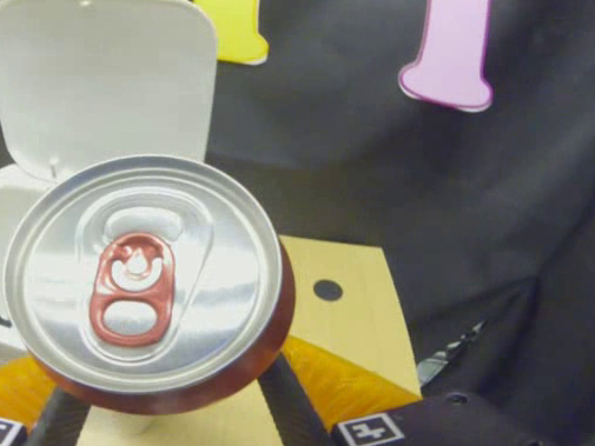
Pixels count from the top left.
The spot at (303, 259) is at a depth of 72.0 centimeters.
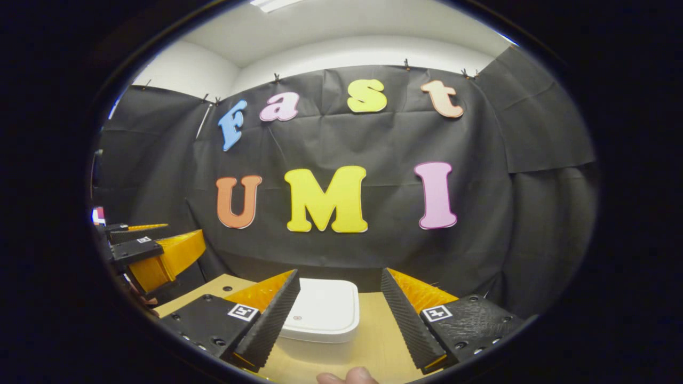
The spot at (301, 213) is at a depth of 70.8 centimeters.
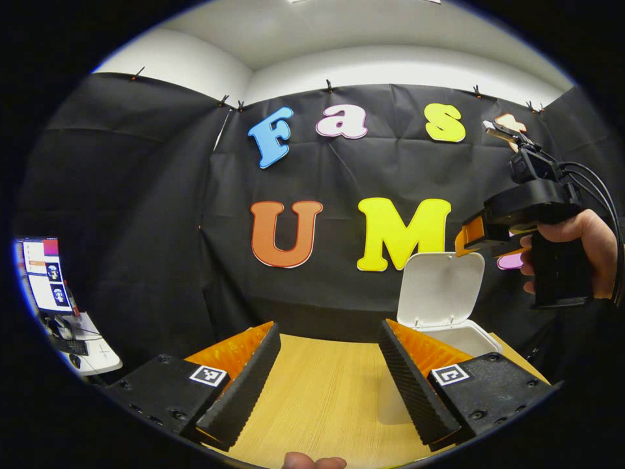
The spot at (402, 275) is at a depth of 69.4 centimeters.
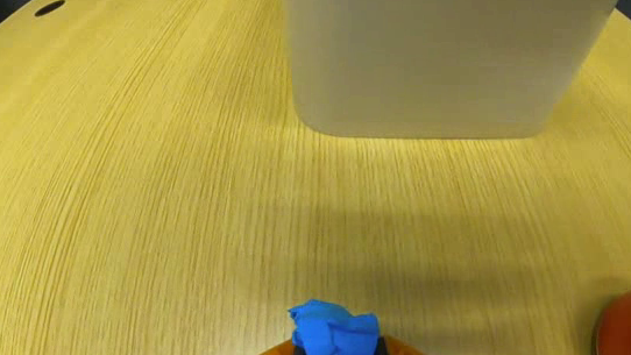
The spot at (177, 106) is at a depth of 24.3 centimeters.
